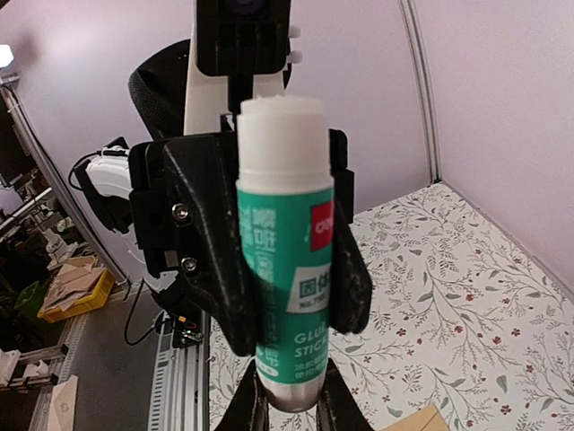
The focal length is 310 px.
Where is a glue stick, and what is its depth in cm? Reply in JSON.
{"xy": [285, 180], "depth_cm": 5.2}
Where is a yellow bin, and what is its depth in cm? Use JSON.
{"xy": [96, 300], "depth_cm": 80.3}
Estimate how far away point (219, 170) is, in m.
0.088
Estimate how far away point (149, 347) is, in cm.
64.6
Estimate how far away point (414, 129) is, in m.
0.796
